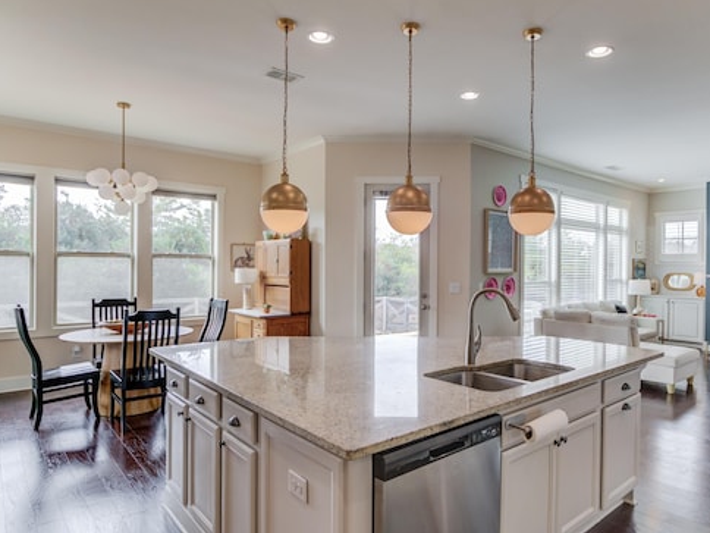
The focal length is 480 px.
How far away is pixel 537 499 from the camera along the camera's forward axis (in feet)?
6.91

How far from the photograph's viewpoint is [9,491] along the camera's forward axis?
123 inches

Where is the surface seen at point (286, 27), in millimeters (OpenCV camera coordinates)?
(-410, -1461, 2953)

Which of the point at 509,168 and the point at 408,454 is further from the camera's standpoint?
the point at 509,168

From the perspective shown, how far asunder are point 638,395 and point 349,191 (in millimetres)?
3646

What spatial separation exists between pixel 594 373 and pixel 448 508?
1112 millimetres

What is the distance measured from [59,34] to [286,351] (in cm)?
252

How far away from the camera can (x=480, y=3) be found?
2.62 m

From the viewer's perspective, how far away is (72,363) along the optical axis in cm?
566

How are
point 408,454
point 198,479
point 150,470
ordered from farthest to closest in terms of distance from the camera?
point 150,470, point 198,479, point 408,454

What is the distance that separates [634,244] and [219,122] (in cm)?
739

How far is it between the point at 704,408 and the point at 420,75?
13.8 ft

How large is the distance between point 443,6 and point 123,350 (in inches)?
137

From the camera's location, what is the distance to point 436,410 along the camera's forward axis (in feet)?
5.72

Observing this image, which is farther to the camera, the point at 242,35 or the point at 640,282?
the point at 640,282

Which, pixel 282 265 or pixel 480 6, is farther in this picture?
pixel 282 265

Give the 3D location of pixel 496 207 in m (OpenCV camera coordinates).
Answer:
(1.73, -0.71, 5.70)

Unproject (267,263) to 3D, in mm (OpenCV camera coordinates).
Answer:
(-1073, -39, 6095)

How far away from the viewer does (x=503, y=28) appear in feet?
9.51

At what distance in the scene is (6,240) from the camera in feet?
17.6

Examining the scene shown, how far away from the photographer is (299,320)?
5.73m

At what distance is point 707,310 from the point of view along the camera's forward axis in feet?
24.9

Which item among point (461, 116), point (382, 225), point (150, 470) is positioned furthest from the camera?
point (382, 225)
